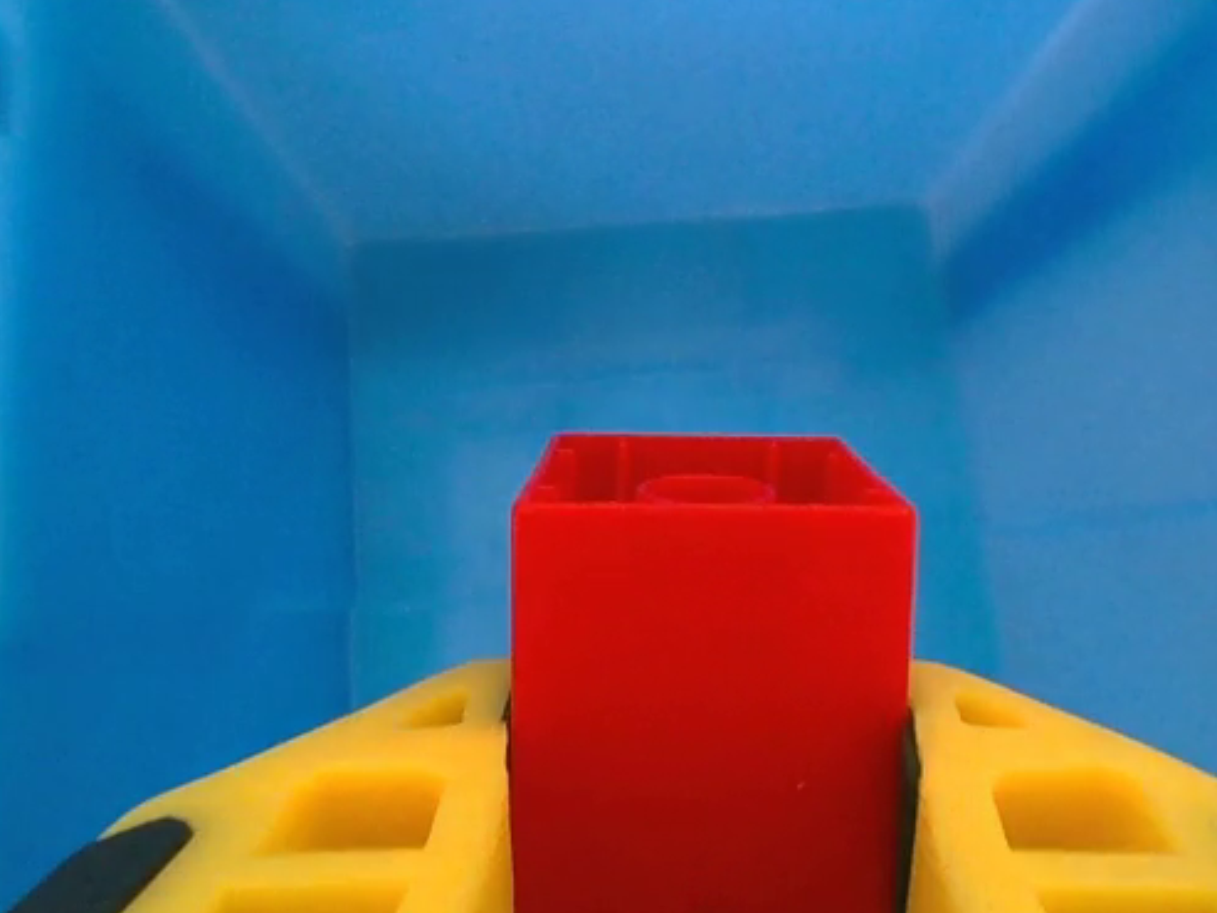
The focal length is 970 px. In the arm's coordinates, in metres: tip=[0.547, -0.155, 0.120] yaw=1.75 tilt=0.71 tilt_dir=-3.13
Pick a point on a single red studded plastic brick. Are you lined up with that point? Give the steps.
Single red studded plastic brick: at (709, 704)
Where the gripper would land if lowered vertically: (708, 719)
Error right in the image ≈ -0.003 m
Error up in the image ≈ 0.004 m
Image right, in the arm's axes = (cos(yaw), sin(yaw)) = (cos(1.75), sin(1.75)) = (-0.178, 0.984)
Image up, in the arm's axes = (-sin(yaw), cos(yaw)) = (-0.984, -0.178)
Move = error right * image right + error up * image up = -0.003 * (-0.178, 0.984) + 0.004 * (-0.984, -0.178) = (-0.003, -0.004) m
New position = tip + move = (0.547, -0.155) + (-0.003, -0.004) = (0.544, -0.159) m
Length of the move = sqrt((-0.003)^2 + (-0.004)^2) = 0.005 m
Lined up (within 0.02 m)? 0.005 < 0.02, so yes
